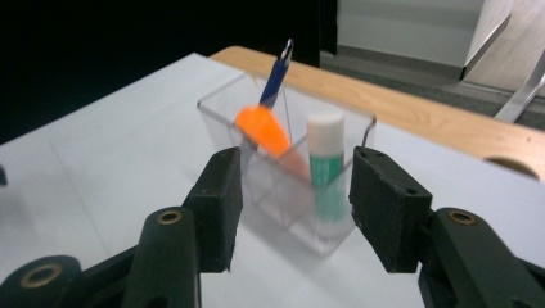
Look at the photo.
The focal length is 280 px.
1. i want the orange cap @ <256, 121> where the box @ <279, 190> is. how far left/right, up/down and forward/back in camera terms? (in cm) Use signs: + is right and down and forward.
[+1.6, +4.8, +1.1]
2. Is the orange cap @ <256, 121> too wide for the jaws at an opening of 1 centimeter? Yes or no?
yes
